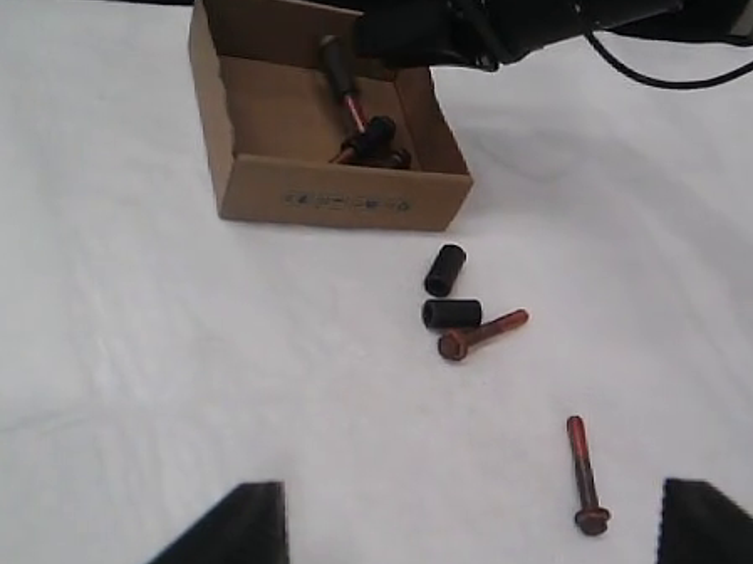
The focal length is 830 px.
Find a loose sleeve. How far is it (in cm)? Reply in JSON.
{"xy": [443, 267], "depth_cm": 52.2}
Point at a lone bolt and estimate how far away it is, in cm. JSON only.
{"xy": [581, 477], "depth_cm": 48.1}
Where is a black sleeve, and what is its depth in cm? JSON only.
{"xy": [347, 91], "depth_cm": 56.6}
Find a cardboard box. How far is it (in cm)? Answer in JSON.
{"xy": [331, 198], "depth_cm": 49.9}
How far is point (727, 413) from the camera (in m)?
0.571
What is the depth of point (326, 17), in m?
0.563
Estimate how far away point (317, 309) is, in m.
0.484
